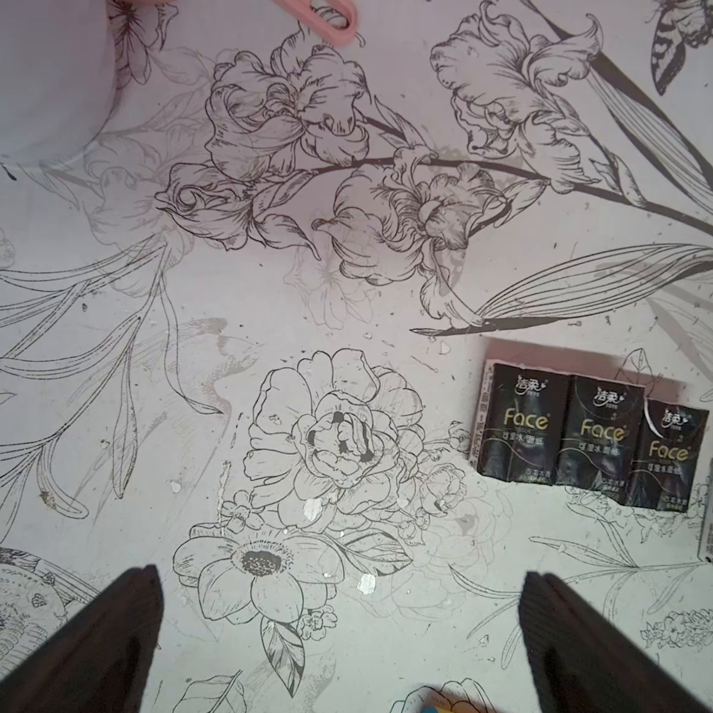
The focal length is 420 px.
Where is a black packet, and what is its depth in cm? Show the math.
Location: (664, 455)
Opposite edges: (655, 508), (677, 405)
Span in pixels = √((677 - 655)² + (508 - 405)²) = 105 px
Actual span ≈ 6.0 cm
Distance = focal length · actual span / span in pixels = 420 · 6.0 / 105 = 24.0 cm
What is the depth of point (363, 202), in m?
0.237
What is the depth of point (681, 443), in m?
0.248
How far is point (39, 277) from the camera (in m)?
0.217
